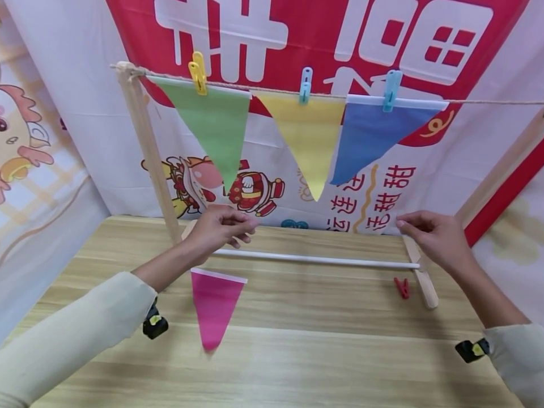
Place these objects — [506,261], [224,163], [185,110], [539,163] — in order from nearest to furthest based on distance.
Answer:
1. [185,110]
2. [224,163]
3. [539,163]
4. [506,261]

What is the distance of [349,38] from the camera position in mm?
454

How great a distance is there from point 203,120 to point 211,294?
1.338ft

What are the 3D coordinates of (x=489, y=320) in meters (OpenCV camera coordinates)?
(0.311, 0.185, 0.365)

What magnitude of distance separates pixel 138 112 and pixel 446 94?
1.680ft

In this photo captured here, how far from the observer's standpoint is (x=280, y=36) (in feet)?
1.483

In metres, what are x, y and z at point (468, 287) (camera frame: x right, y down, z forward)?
(0.293, 0.139, 0.384)

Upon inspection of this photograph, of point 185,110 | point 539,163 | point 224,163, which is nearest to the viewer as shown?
point 185,110

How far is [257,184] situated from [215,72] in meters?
0.294

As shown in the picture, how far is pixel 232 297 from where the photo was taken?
60.6cm

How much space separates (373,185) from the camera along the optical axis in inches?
24.75

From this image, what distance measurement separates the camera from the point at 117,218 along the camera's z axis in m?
0.763

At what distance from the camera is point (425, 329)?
1.774 ft

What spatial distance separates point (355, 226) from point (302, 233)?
15.1 cm

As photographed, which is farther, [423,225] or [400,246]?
[400,246]

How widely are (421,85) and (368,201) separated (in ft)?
0.993

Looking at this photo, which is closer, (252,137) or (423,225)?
(423,225)

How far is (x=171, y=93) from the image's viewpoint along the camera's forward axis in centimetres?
39.3

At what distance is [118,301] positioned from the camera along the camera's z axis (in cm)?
36.8

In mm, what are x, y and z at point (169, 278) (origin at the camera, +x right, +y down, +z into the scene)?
(-157, 127, 435)

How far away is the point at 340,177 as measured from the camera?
44.5 centimetres

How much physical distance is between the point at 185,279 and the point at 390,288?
0.477 metres

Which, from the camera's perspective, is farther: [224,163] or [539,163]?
[539,163]
